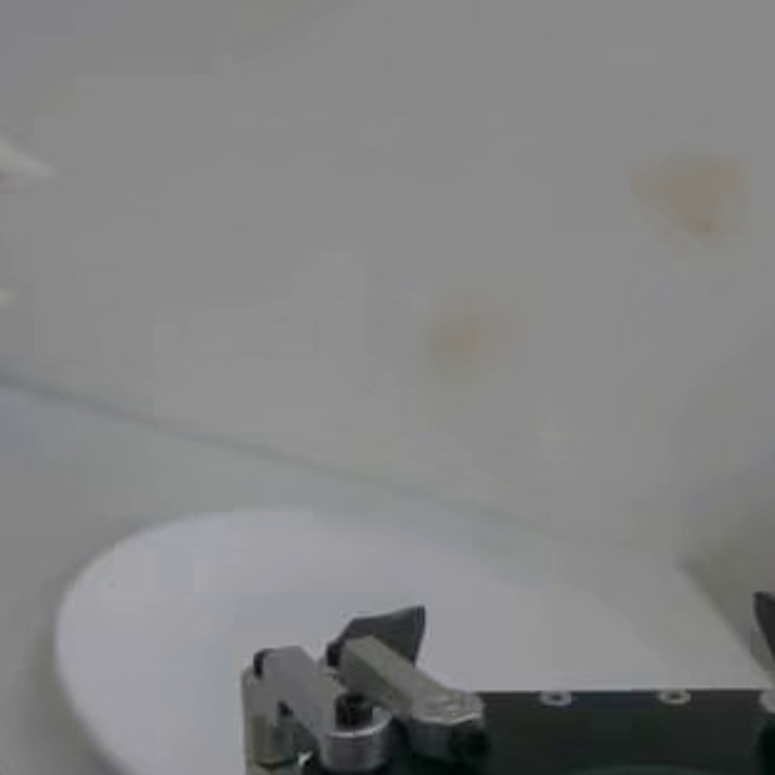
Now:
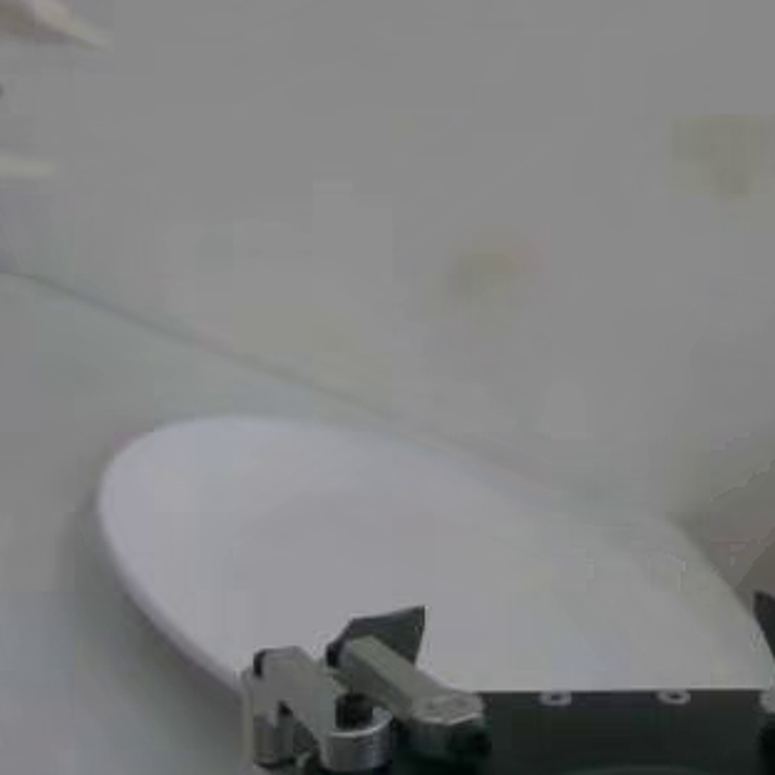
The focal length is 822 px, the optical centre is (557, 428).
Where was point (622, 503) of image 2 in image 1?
[627, 555]
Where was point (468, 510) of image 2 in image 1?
[458, 584]
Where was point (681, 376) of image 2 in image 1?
[675, 422]
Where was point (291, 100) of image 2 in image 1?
[261, 191]
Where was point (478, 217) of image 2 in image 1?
[454, 285]
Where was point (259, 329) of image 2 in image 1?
[248, 415]
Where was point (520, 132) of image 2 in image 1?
[488, 199]
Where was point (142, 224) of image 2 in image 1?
[126, 325]
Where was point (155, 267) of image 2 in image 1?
[141, 365]
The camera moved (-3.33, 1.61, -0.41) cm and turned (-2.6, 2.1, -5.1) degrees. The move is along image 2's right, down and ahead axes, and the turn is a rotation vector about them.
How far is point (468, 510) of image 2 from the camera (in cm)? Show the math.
Match in image 1: (458, 584)
Lens distortion: small
With the camera's turn undone = (458, 584) rotated by (2.6, -2.1, 5.1) degrees = (416, 536)
Disparity in x = 416 − 468 = -52 px
Pixels from centre = 416 − 557 = -141 px
Depth = (focal length × move right − pixels from centre × move ahead) ÷ disparity = (822 × (-3.33) − (-141) × (-0.41)) ÷ (-52) = (-2737.26 − 57.81) ÷ (-52) = -2795.07 ÷ (-52) = 53.8 cm
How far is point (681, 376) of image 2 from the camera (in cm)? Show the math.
Match in image 1: (675, 422)
Lens distortion: small
With the camera's turn undone = (675, 422) rotated by (2.6, -2.1, 5.1) degrees = (646, 394)
Disparity in x = 646 − 681 = -35 px
Pixels from centre = 646 − 557 = 89 px
Depth = (focal length × move right − pixels from centre × move ahead) ÷ disparity = (822 × (-3.33) − 89 × (-0.41)) ÷ (-35) = (-2737.26 − (-36.49)) ÷ (-35) = -2700.77 ÷ (-35) = 77.2 cm
